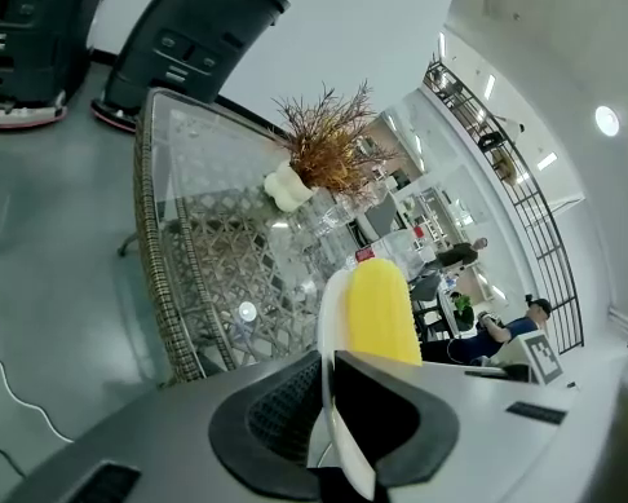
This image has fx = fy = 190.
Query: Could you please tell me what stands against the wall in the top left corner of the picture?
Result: Dark wheeled machines are standing there.
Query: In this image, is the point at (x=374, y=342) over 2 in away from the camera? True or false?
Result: true
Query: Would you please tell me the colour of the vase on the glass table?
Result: The vase is white.
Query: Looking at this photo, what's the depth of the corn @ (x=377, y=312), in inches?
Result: 5.1 in
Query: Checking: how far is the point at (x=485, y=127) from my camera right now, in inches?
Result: 124.8 in
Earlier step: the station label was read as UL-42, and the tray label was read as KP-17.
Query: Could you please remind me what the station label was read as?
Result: UL-42
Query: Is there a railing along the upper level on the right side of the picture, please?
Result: Yes, a dark railing runs along the upper level.
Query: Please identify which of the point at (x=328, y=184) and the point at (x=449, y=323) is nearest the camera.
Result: the point at (x=328, y=184)
